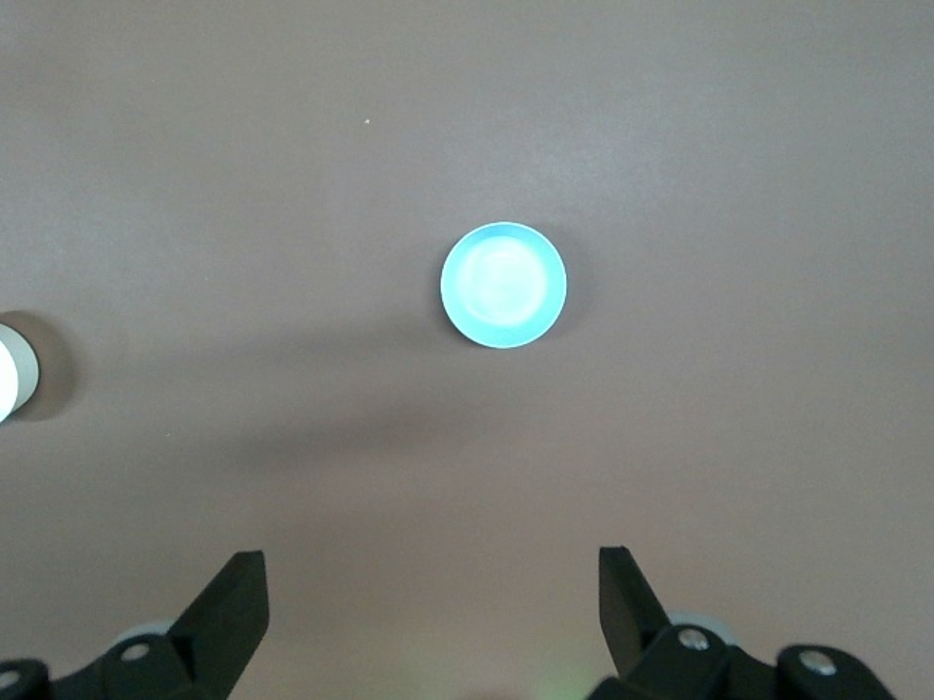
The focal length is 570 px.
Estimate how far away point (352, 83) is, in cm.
53.9
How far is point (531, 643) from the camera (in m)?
0.67
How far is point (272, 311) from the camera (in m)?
0.58
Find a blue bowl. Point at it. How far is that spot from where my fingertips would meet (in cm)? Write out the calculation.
Where the fingertips would meet: pixel (433, 557), depth ≈ 16.4 cm
Blue bowl: pixel (504, 277), depth ≈ 57.5 cm
Forward = object depth - fingertip depth = 57.5 - 16.4 = 41.1 cm
Right of the fingertips ≈ 4.5 cm
Down from the fingertips ≈ -13.5 cm
Straight-line distance = sqrt(forward^2 + right^2 + down^2) = sqrt(41.1^2 + 4.5^2 + (-13.5)^2) = 43.5 cm
